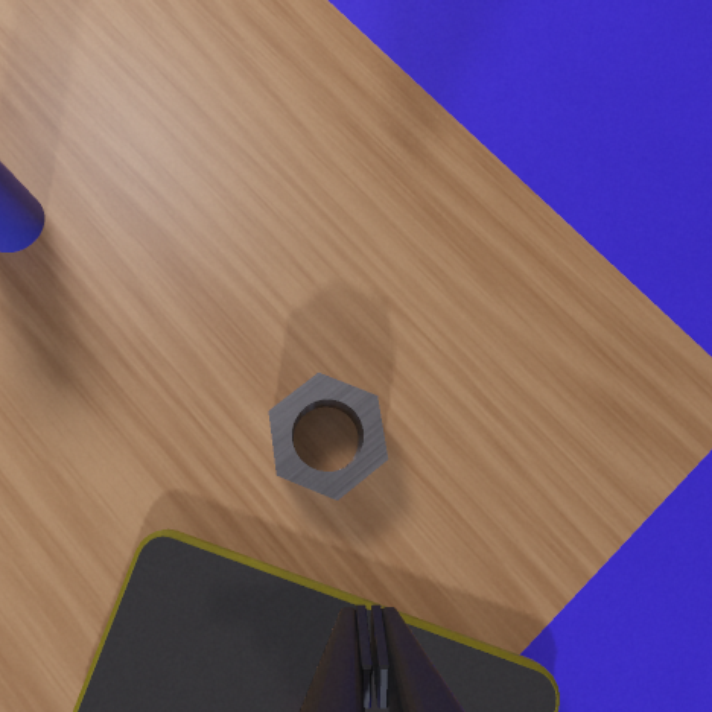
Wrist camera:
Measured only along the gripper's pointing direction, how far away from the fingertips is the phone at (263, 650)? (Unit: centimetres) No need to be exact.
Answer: 5 centimetres.
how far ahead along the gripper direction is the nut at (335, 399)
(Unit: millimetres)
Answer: 82 millimetres.
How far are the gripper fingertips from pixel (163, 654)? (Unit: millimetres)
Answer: 99 millimetres.
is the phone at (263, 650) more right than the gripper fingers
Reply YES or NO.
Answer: NO.
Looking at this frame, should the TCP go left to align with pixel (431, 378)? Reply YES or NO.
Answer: NO.
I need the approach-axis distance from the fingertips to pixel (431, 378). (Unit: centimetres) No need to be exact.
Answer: 11 centimetres.
